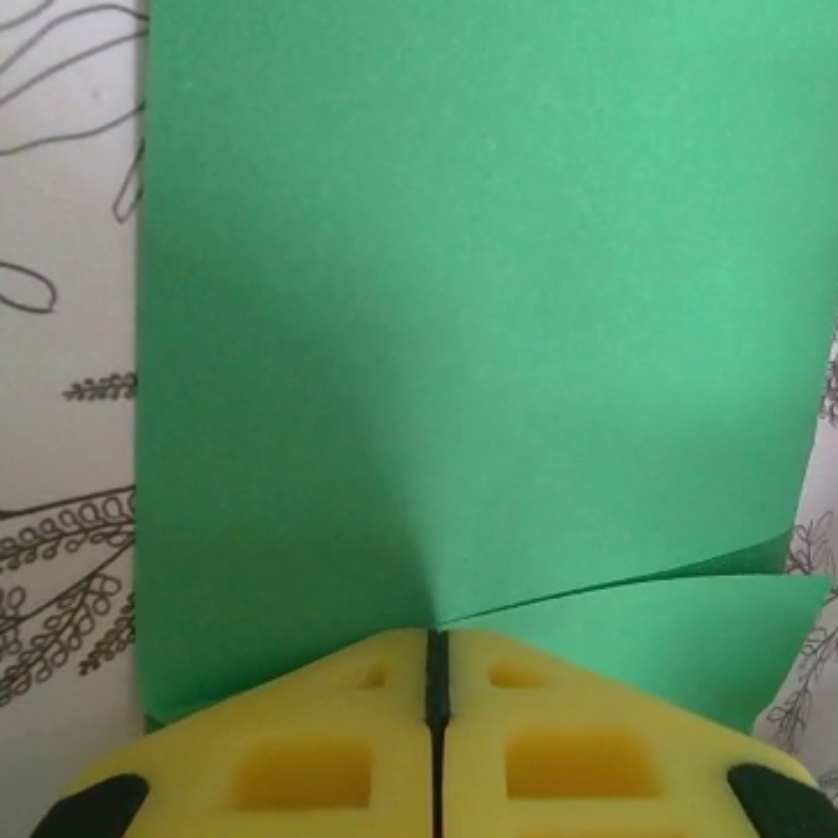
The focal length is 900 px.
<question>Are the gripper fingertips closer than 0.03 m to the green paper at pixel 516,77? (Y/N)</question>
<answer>N</answer>
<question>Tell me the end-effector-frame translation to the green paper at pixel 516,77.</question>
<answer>right: 0.007 m; up: 0.057 m; forward: 0.018 m</answer>
